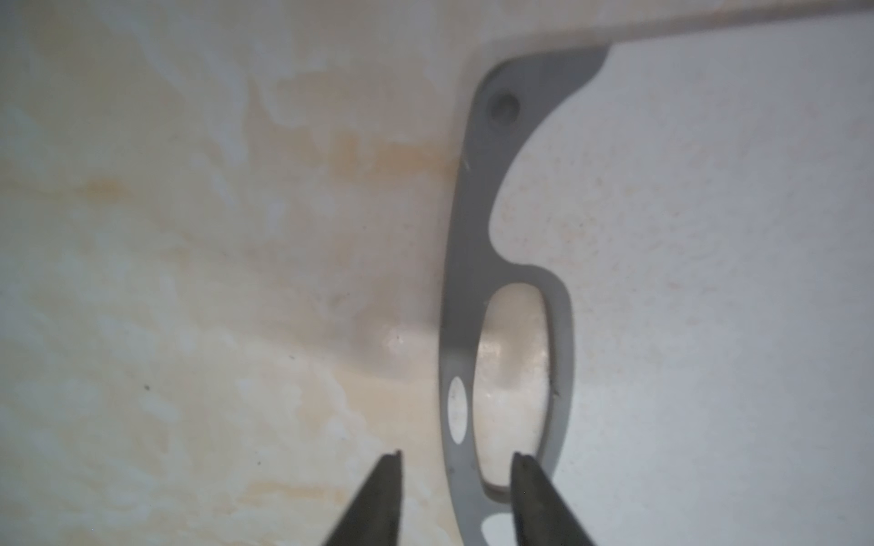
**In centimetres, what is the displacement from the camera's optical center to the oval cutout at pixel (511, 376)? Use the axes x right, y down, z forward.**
2.3, 3.0, 10.3

